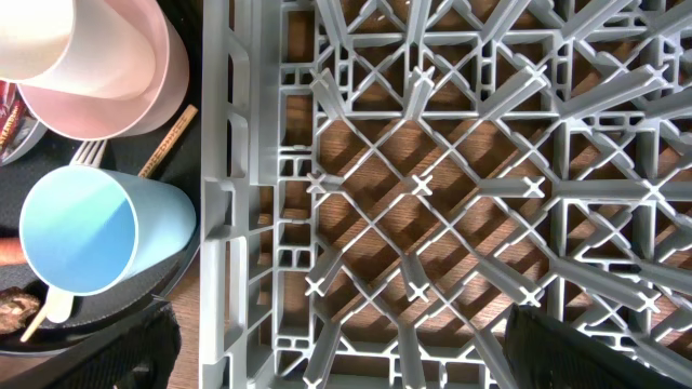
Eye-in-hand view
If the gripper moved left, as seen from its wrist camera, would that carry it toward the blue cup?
yes
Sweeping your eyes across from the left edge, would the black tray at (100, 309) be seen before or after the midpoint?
before
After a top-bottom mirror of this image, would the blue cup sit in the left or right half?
left
